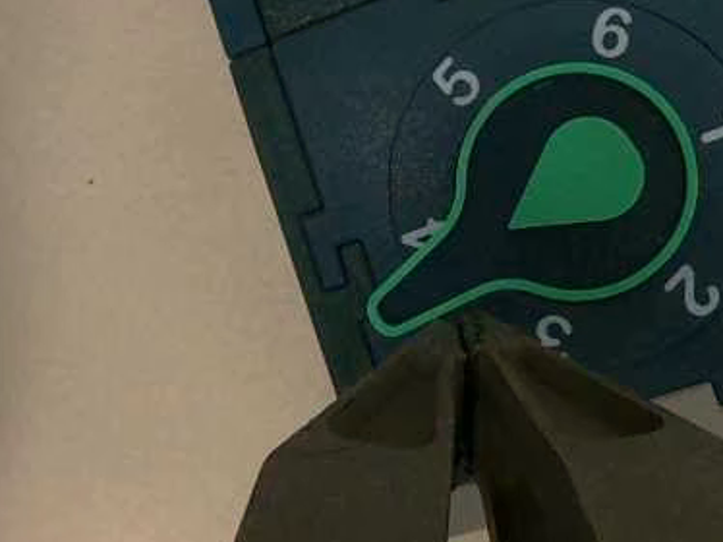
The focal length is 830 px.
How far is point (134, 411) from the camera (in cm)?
27.7
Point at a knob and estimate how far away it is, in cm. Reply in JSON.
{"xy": [575, 200], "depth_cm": 14.2}
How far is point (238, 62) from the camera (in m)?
0.176
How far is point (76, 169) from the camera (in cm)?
28.1
